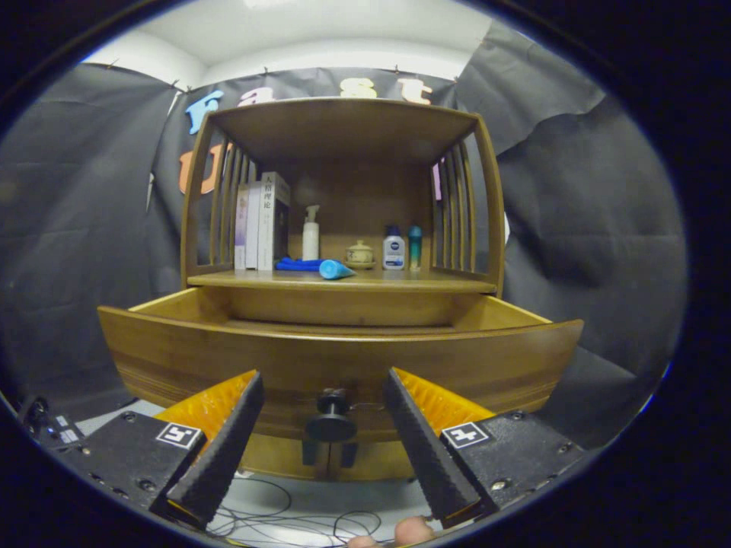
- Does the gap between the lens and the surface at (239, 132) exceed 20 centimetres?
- yep
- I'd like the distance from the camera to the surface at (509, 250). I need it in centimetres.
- Close to 100 centimetres.
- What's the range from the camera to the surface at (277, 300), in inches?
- Roughly 18 inches.
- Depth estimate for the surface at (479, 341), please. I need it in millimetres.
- 169 millimetres, roughly.
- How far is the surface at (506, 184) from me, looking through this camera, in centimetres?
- Close to 93 centimetres.
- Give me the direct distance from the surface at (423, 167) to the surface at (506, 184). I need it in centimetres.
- Roughly 54 centimetres in a straight line.
